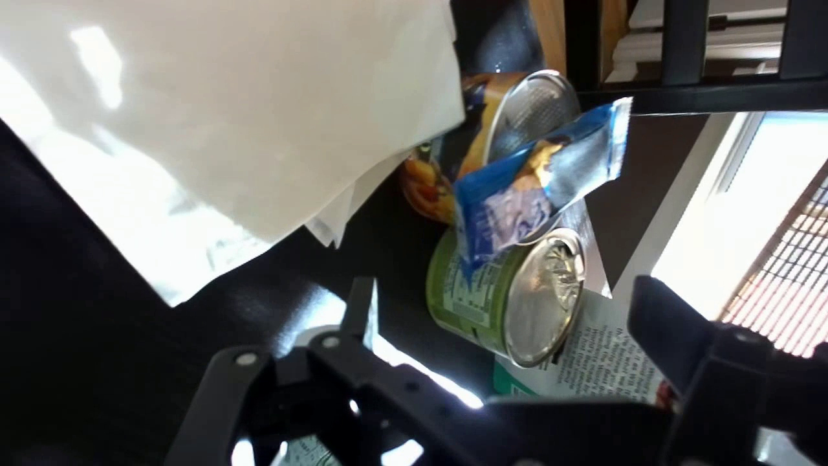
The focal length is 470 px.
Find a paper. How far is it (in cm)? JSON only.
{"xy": [291, 97], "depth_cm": 19.3}
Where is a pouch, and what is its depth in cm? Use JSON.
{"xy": [605, 362], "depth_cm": 30.0}
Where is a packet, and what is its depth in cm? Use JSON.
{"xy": [537, 188], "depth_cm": 21.6}
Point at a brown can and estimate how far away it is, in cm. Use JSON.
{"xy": [533, 107], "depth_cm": 22.3}
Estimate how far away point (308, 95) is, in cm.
19.7
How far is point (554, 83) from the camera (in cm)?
22.8
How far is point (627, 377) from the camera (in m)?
0.289
